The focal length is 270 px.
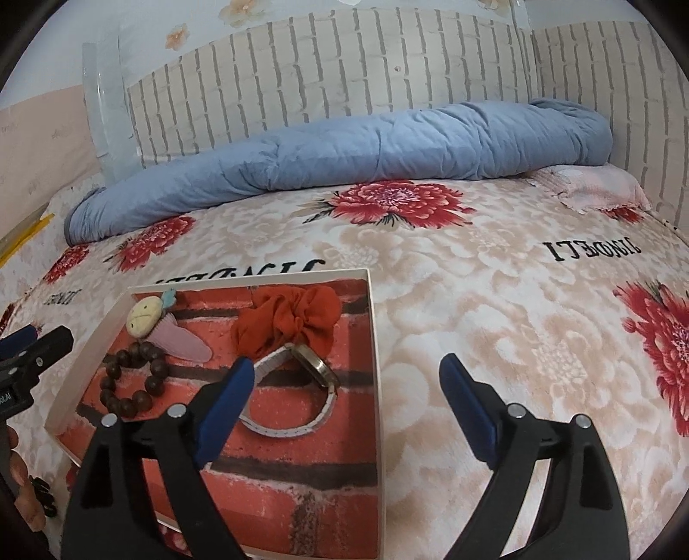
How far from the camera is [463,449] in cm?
13.0

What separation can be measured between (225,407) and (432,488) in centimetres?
12.7

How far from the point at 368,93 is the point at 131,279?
949mm

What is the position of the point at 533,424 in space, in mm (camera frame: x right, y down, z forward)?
(59, 44, 58)

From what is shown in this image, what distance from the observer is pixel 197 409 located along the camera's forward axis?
0.233 feet

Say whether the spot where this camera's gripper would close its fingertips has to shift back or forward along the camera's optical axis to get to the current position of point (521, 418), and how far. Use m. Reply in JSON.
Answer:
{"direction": "back", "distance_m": 0.067}

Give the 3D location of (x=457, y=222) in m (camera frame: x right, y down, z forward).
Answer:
(0.171, -0.093, 0.374)

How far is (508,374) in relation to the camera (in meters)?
0.163

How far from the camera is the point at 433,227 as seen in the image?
36.3 cm

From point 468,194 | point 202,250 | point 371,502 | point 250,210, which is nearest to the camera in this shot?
point 371,502

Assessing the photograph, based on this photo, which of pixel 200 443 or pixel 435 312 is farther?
pixel 435 312

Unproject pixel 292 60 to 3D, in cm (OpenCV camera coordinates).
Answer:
(-19.7, -82.0, 71.3)

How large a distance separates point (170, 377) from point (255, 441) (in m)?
0.114

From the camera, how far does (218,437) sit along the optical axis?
71mm

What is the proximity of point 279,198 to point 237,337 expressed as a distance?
42.9 centimetres

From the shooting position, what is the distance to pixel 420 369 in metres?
0.187

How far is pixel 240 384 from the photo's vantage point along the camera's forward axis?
0.096 metres

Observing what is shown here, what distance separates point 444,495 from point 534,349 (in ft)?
0.454

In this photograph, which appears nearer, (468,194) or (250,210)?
(468,194)

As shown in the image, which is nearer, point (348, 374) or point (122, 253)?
point (348, 374)

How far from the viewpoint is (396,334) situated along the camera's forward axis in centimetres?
21.9

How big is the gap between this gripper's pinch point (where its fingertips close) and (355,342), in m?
0.094

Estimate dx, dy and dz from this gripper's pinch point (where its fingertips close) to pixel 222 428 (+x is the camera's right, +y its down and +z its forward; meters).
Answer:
(-0.044, 0.014, -0.054)

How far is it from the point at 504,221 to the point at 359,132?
40.9 cm

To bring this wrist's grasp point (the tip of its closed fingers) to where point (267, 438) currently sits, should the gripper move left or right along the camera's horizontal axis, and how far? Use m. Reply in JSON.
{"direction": "left", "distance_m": 0.055}

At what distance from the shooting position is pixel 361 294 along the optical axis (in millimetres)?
265

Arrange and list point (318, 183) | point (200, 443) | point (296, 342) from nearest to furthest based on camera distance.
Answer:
point (200, 443)
point (296, 342)
point (318, 183)
